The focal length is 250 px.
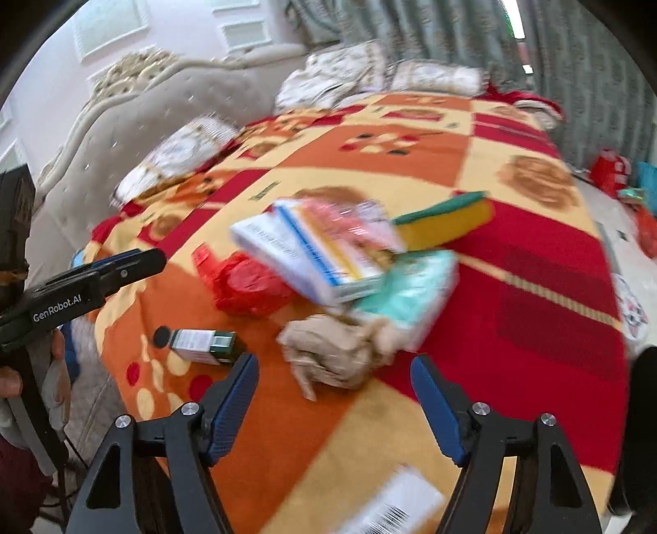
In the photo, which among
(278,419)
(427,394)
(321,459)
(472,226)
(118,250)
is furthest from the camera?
(118,250)

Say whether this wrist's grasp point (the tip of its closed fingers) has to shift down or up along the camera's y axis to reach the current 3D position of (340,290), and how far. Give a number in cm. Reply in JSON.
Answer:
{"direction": "up", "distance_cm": 3.7}

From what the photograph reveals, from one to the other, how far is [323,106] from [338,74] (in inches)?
16.78

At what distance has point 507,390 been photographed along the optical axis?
13.5 centimetres

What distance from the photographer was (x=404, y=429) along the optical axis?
0.14 m

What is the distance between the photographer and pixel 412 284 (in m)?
0.17

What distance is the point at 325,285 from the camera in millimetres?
164

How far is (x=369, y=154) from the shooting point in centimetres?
39.1

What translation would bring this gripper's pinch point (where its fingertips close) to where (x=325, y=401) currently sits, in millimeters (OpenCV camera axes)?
(-4, 38, 32)

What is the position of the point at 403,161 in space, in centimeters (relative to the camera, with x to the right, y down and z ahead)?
(11.6, -20.6, 35.2)

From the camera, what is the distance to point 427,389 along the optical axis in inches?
3.62

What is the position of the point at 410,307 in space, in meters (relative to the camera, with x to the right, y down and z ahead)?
(0.051, 0.010, 0.156)

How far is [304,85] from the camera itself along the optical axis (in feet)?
4.32

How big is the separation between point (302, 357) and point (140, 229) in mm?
789

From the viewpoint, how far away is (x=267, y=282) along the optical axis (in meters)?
0.19

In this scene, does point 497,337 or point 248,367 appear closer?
point 248,367

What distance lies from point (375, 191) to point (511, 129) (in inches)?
19.25

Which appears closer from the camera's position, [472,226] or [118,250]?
[472,226]

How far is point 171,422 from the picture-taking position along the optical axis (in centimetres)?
6.2

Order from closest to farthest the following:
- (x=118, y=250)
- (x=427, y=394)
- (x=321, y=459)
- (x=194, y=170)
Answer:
(x=427, y=394) → (x=321, y=459) → (x=118, y=250) → (x=194, y=170)

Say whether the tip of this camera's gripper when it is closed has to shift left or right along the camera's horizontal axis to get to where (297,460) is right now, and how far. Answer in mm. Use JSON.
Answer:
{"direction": "left", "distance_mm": 23}

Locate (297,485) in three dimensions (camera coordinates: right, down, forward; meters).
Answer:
(-0.021, 0.123, 0.127)

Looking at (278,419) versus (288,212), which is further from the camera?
(288,212)

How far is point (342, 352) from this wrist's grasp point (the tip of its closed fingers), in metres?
0.02

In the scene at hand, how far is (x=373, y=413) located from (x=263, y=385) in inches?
3.36

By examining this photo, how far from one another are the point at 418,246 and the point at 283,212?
0.12m

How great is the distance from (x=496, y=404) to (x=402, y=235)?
138mm
